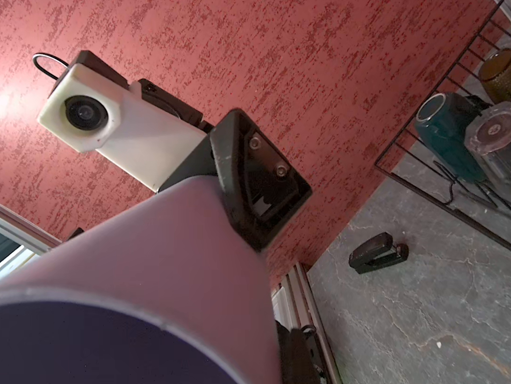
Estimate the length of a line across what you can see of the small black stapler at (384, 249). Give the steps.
True size ≈ 10.2 cm
Endpoints: (348, 261), (405, 243)
Apparent size = √((405 - 348)² + (261 - 243)²) = 60 px
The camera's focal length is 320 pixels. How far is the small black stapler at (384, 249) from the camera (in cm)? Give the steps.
Depth = focal length · true size / apparent size = 320 · 10.2 / 60 = 54.4 cm
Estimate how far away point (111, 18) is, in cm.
61.8
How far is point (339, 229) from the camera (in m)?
0.798
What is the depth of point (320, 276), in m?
0.686
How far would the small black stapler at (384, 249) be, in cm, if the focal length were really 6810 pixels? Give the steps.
Depth = focal length · true size / apparent size = 6810 · 10.2 / 60 = 1157.7 cm
